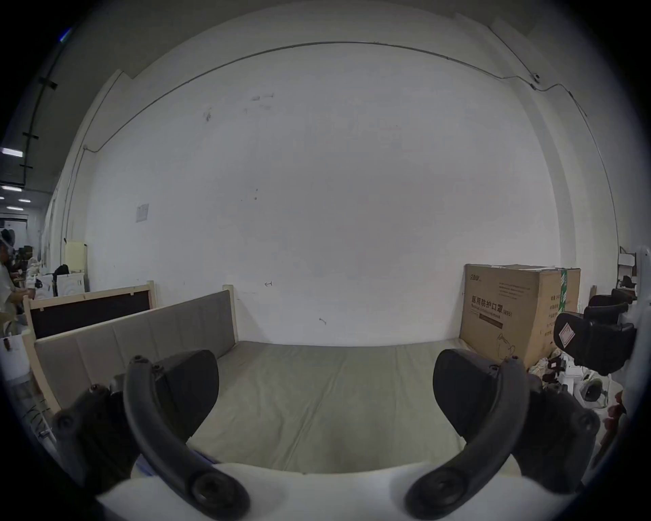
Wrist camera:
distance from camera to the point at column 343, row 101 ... 1.07 m
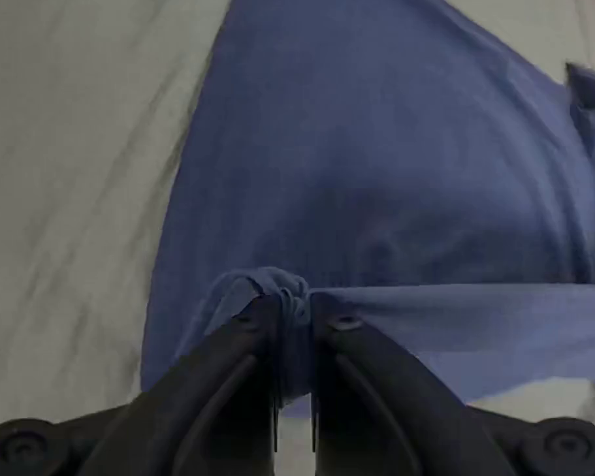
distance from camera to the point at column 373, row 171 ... 0.23 m
